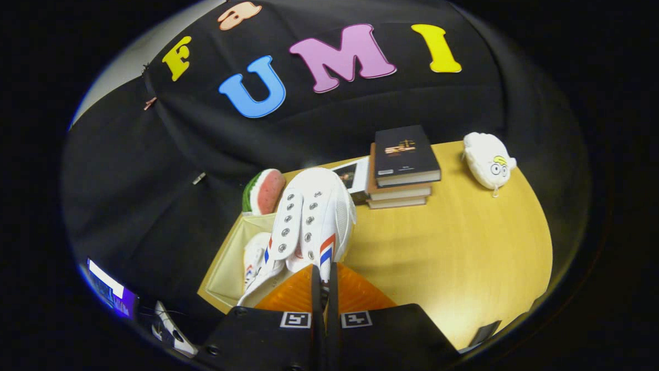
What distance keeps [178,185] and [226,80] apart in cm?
84.0

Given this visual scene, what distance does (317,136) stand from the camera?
33.64 inches

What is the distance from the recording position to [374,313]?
6.2 cm

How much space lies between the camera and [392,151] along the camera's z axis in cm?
50.2

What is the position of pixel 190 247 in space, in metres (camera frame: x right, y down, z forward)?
(-0.945, 0.473, 0.894)

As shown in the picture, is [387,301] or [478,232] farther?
[478,232]

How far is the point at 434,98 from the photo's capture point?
0.61 m

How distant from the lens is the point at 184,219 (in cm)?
91.7

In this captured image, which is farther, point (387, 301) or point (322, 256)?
point (322, 256)

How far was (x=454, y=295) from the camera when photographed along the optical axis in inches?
9.12

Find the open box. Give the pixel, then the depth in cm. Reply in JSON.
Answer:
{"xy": [223, 267], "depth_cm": 35.5}

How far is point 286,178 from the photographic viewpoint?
87.2 centimetres

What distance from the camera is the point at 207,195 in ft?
3.70

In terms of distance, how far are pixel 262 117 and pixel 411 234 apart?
86.4 centimetres

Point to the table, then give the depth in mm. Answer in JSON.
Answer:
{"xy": [466, 250], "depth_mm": 299}

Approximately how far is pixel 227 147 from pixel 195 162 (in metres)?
0.37

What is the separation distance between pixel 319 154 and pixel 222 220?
93.3 centimetres

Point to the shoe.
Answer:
[313, 218]

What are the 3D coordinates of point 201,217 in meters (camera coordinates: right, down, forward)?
(-0.911, 0.249, 1.042)

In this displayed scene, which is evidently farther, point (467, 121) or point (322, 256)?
point (467, 121)
